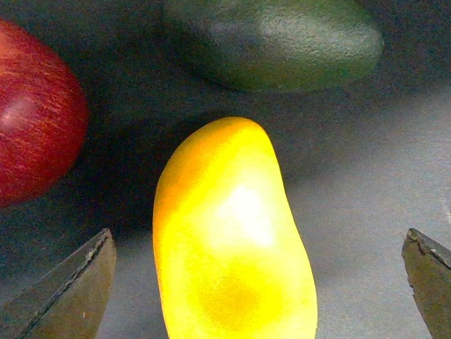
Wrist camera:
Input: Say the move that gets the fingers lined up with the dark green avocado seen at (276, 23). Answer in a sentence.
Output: Move 1.2 centimeters right and 4.7 centimeters up to align with the dark green avocado seen at (276, 23).
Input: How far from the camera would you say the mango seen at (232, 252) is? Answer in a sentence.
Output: I'd estimate 12.2 centimeters.
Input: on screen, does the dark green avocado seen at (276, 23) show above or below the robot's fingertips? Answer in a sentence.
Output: In the picture, the dark green avocado seen at (276, 23) is above the robot's fingertips.
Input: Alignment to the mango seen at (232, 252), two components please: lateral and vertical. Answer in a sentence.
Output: Adjust 0.5 centimeters left and 1.9 centimeters down.
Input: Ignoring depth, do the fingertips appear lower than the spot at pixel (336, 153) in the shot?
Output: Yes.
